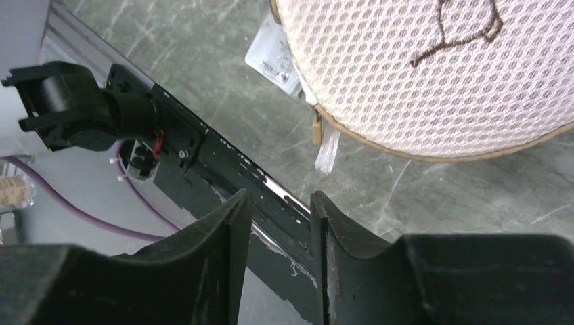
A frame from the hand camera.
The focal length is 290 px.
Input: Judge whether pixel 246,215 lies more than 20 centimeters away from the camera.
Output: no
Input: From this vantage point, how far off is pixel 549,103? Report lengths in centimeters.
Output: approximately 13 centimeters
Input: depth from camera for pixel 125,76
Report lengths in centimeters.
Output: approximately 43 centimeters
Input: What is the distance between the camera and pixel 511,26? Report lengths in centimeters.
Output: approximately 12 centimeters
